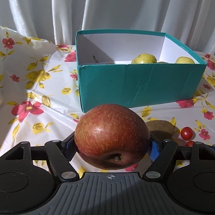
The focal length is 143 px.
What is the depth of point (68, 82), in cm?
35.7
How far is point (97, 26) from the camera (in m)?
0.488
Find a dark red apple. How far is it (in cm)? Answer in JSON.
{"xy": [112, 135], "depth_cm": 9.5}
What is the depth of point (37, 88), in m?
0.334
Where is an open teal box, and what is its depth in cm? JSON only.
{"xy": [139, 84], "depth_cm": 26.0}
